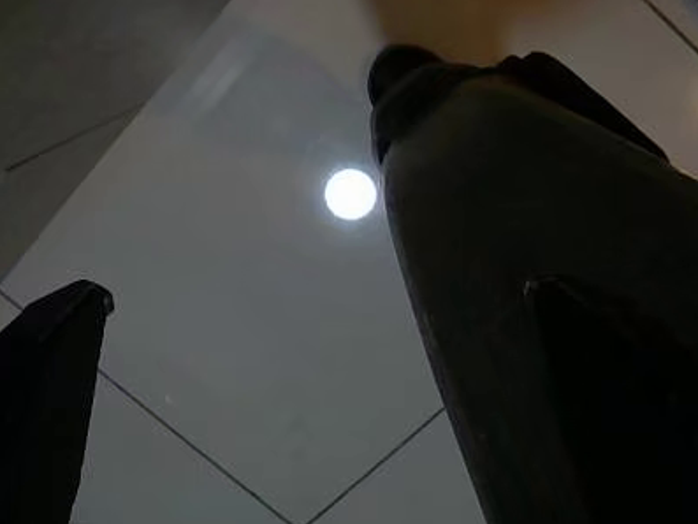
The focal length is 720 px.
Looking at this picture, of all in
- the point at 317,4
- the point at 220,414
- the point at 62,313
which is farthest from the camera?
the point at 220,414

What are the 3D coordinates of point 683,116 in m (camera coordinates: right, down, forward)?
(0.274, -0.121, 0.608)

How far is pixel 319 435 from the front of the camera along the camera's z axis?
2.374 feet

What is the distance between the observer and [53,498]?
0.082 meters

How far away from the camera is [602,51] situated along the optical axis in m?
0.585

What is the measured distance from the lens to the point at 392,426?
72.1cm

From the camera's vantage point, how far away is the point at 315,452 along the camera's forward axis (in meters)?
0.731

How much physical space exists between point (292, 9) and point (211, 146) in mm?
137

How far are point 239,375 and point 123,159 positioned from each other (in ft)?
0.785

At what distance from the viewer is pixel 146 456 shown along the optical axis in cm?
73.3

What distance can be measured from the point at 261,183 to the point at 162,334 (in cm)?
18.4

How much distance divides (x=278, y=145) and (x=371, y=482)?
14.22 inches

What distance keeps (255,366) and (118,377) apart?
0.457ft

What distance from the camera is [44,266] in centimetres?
64.9

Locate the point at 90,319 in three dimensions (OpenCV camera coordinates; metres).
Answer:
(-0.037, 0.008, 0.099)

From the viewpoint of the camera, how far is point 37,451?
77 mm

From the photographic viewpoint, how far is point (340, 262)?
654 mm

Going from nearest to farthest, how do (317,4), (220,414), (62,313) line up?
(62,313), (317,4), (220,414)

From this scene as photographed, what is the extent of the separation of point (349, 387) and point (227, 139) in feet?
0.884

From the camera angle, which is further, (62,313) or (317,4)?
(317,4)

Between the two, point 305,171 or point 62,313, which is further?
point 305,171

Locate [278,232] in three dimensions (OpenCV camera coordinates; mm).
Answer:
(-65, -28, 641)
